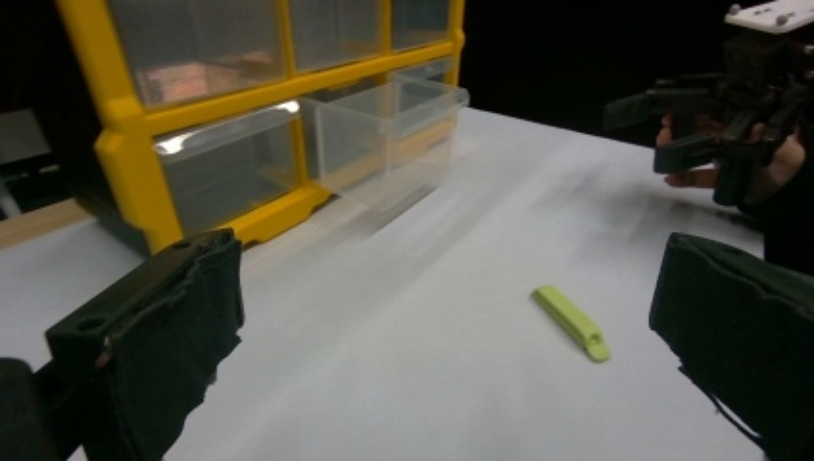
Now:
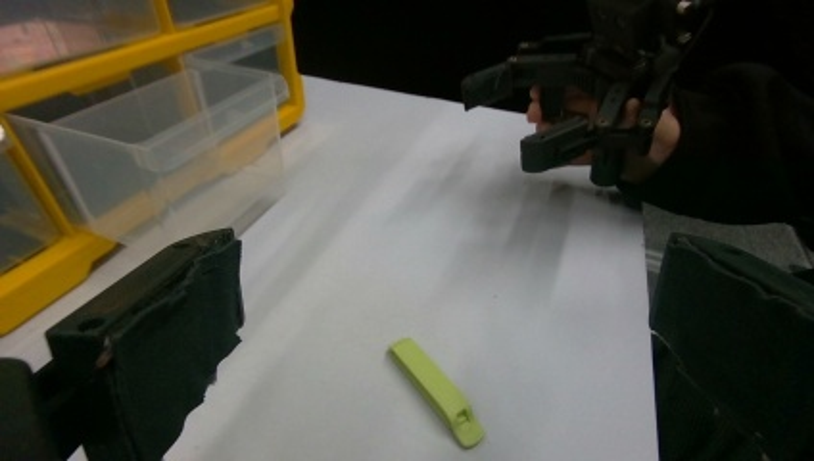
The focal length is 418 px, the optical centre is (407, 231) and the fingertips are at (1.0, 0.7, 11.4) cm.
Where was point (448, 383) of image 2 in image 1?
[583, 316]
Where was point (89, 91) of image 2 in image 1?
[335, 89]
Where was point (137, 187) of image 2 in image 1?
[368, 150]
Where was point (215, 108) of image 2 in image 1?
[426, 104]
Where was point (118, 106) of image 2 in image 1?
[358, 98]
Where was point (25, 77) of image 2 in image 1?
[307, 76]
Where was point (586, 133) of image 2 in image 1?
[713, 144]
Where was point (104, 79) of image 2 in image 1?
[346, 82]
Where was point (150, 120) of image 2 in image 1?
[376, 109]
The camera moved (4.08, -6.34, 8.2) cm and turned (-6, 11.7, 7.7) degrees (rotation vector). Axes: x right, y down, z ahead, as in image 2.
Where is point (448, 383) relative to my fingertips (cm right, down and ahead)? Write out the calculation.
Match in image 1: (583, 316)
Lens distortion: small
Corrected for the turn = (583, 316) rotated by (6, -11.7, -7.7) degrees = (494, 250)
Shift in y = 250 − 383 = -133 px
Pixels from centre = 250 − 231 = 19 px
Depth = (focal length × move down − pixels from centre × move ahead) / shift = (418 × (-6.34) − 19 × 8.2) / (-133) = (-2650.12 − 155.8) / (-133) = -2805.92 / (-133) = 21.1 cm
Right of the camera = (x − centre x) × depth / focal length = (448 − 407) × 21.1 / 418 = 2.1 cm
Down from the camera = (y − centre y) × depth / focal length = (383 − 231) × 21.1 / 418 = 7.7 cm
From the fingertips = (right, down, depth) − fingertips = (2.1, 7.7, 21.1) − (1.0, 0.7, 11.4) = (1.1, 7.0, 9.7) cm
Is that point where the fingertips would close? no
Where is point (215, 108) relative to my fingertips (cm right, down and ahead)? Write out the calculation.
Match in image 1: (426, 104)
Lens distortion: small
Corrected for the turn = (426, 104) rotated by (6, -11.7, -7.7) degrees = (318, 56)
Shift in x = 318 − 215 = 103 px
Pixels from centre = 318 − 407 = -89 px
Depth = (focal length × move right − pixels from centre × move ahead) / shift = (418 × 4.08 − (-89) × 8.2) / 103 = (1705.44 − (-729.8)) / 103 = 2435.24 / 103 = 23.6 cm
Right of the camera = (x − centre x) × depth / focal length = (215 − 407) × 23.6 / 418 = -10.8 cm
Down from the camera = (y − centre y) × depth / focal length = (108 − 231) × 23.6 / 418 = -6.9 cm
From the fingertips = (right, down, depth) − fingertips = (-10.8, -6.9, 23.6) − (1.0, 0.7, 11.4) = (-11.8, -7.6, 12.2) cm
Is that point where the fingertips would close? no
